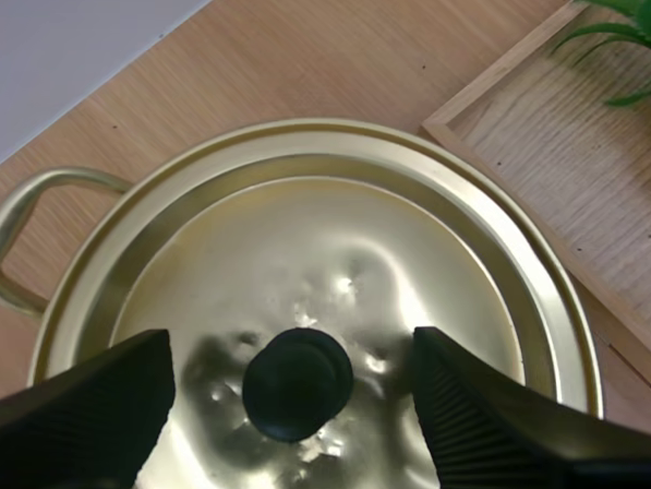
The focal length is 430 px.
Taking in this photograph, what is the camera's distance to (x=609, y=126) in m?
0.199

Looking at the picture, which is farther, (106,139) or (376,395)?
(106,139)

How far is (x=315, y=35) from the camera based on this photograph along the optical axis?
0.774 ft

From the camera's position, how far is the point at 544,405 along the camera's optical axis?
6.9cm

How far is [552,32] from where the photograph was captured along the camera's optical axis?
0.197 m

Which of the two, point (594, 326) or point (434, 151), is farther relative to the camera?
point (594, 326)

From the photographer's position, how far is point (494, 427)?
0.066 metres

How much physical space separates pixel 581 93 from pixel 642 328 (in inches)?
4.54

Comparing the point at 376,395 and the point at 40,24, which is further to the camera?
the point at 40,24

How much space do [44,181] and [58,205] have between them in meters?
0.111

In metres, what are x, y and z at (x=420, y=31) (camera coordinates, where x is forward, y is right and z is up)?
(0.230, 0.052, 0.118)

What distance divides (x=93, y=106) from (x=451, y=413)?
9.73 inches

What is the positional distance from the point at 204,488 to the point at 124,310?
0.201ft

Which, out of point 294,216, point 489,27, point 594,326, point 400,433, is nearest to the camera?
point 400,433

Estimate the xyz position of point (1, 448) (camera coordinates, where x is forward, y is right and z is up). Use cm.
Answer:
(6.1, -4.6, -2.9)

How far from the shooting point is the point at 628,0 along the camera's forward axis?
162 millimetres

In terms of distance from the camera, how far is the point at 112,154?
0.765 ft

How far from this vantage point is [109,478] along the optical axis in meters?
0.087

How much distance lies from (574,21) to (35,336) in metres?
0.308

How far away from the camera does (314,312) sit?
13.0cm

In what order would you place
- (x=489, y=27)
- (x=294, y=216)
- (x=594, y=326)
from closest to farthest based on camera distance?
(x=294, y=216), (x=594, y=326), (x=489, y=27)

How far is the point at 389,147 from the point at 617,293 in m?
0.129

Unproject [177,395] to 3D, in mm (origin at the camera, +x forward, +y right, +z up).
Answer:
(132, -46, -47)
